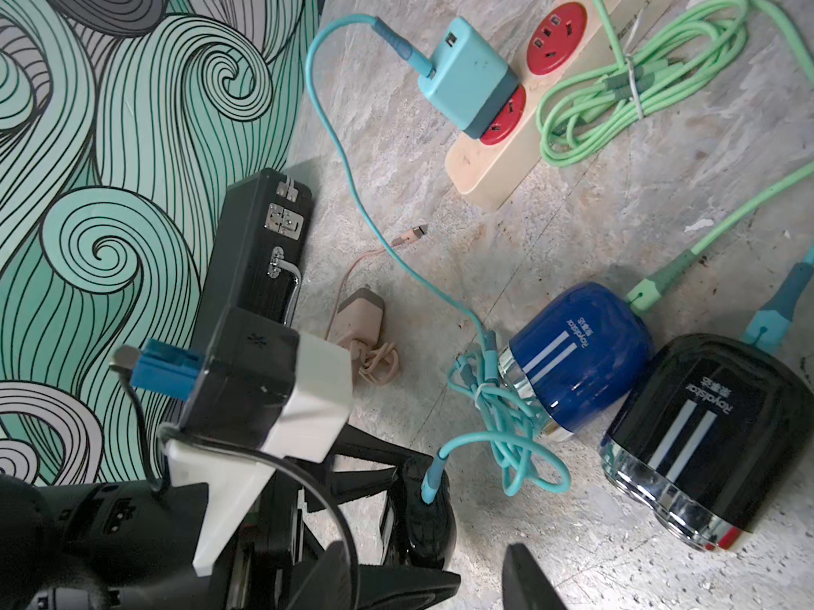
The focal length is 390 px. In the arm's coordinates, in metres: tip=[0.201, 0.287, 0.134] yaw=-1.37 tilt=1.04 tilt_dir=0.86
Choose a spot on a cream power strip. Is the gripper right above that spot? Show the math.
Cream power strip: pixel (494, 162)
Where the gripper would land: (628, 521)
Error right in the picture ≈ -0.042 m
Error up in the picture ≈ 0.195 m
Picture right, in the arm's axes = (cos(yaw), sin(yaw)) = (cos(-1.37), sin(-1.37)) = (0.199, -0.980)
Picture up, in the arm's axes = (-sin(yaw), cos(yaw)) = (0.980, 0.199)
Move = error right * picture right + error up * picture up = -0.042 * (0.199, -0.980) + 0.195 * (0.980, 0.199) = (0.183, 0.080) m
New position = tip + move = (0.201, 0.287) + (0.183, 0.080) = (0.384, 0.367) m
Distance to move = sqrt(0.183^2 + 0.080^2) = 0.200 m
Lined up (within 0.02 m)? 0.200 >= 0.02, so no
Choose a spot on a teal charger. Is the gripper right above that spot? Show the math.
Teal charger: pixel (468, 77)
Where the gripper would land: (628, 521)
Error right in the picture ≈ -0.032 m
Error up in the picture ≈ 0.221 m
Picture right, in the arm's axes = (cos(yaw), sin(yaw)) = (cos(-1.37), sin(-1.37)) = (0.199, -0.980)
Picture up, in the arm's axes = (-sin(yaw), cos(yaw)) = (0.980, 0.199)
Move = error right * picture right + error up * picture up = -0.032 * (0.199, -0.980) + 0.221 * (0.980, 0.199) = (0.210, 0.075) m
New position = tip + move = (0.201, 0.287) + (0.210, 0.075) = (0.411, 0.362) m
Distance to move = sqrt(0.210^2 + 0.075^2) = 0.223 m
Lined up (within 0.02 m)? 0.223 >= 0.02, so no
